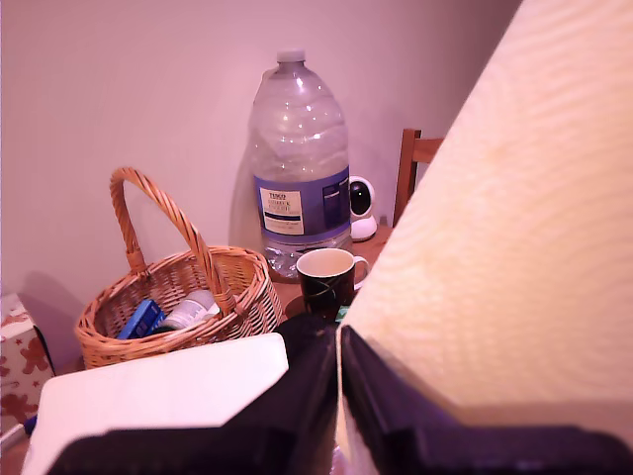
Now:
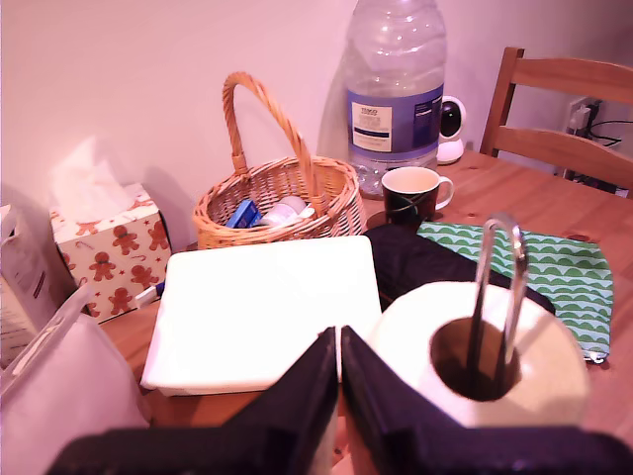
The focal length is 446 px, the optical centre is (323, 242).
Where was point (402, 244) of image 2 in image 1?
[320, 335]
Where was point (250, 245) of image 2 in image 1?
[144, 359]
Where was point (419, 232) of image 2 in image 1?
[338, 318]
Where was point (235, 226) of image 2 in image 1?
[132, 332]
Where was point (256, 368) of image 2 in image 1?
out of view
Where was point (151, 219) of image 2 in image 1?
[25, 337]
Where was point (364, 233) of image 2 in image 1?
[279, 326]
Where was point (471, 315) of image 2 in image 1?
hidden
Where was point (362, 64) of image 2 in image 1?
[267, 151]
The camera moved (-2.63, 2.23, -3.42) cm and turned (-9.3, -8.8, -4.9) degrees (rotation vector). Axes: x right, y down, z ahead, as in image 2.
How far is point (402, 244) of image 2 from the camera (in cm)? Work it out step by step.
Match in image 1: (320, 335)
Lens distortion: small
With the camera's turn undone = (320, 335) rotated by (9.3, 8.8, 4.9) degrees = (384, 264)
Parallax in y = 264 − 244 = 20 px
Pixels from centre = 264 − 242 = 22 px
Depth = (focal length × move down − pixels from centre × move ahead) / parallax = (446 × 2.23 − 22 × (-3.42)) / 20 = (994.58 − (-75.24)) / 20 = 1069.82 / 20 = 53.5 cm
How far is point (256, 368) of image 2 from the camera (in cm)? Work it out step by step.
Match in image 1: out of view, so can't triangulate
Depth by eye ≈ 40.6 cm
